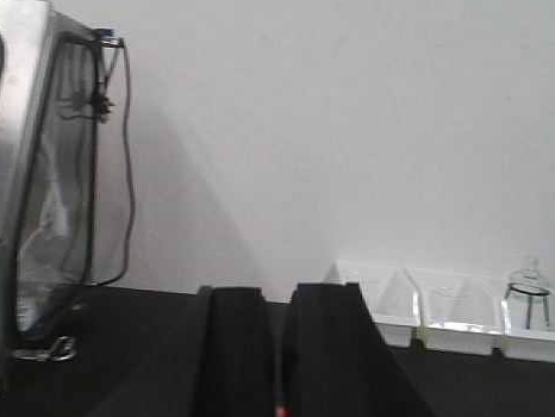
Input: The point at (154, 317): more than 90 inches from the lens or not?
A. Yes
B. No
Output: B
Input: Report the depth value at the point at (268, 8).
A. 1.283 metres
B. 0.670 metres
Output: A
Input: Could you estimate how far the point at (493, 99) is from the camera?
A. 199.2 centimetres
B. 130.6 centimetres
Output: B
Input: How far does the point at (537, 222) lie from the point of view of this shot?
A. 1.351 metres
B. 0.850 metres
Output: A
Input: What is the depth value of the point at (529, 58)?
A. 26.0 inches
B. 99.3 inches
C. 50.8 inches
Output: C
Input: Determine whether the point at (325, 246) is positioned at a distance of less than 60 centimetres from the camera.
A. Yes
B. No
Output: B
